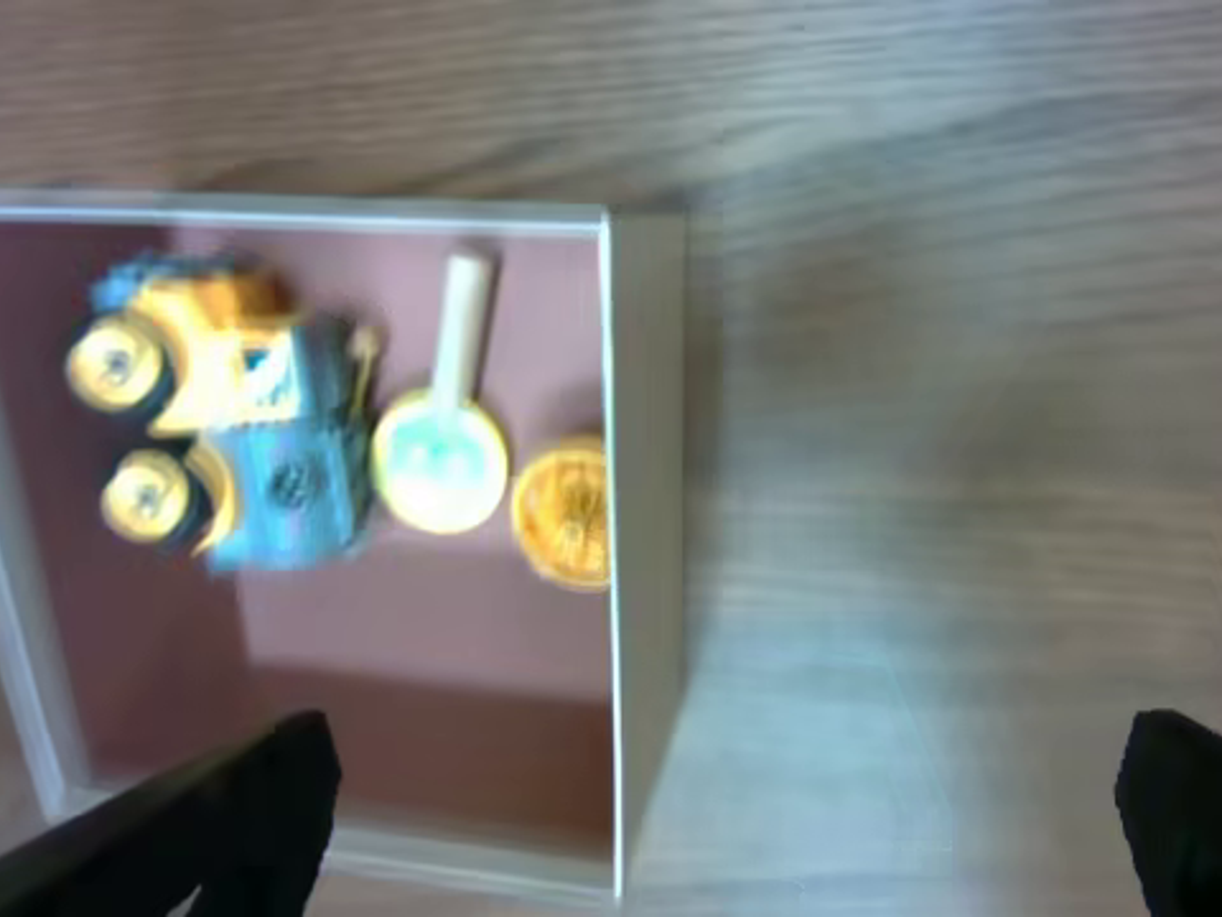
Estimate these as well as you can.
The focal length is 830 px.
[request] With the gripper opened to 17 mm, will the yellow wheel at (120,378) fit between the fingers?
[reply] no
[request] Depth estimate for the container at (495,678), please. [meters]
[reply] 0.335
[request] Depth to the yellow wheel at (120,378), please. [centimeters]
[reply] 24.4
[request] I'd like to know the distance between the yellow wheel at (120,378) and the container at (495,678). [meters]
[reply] 0.170
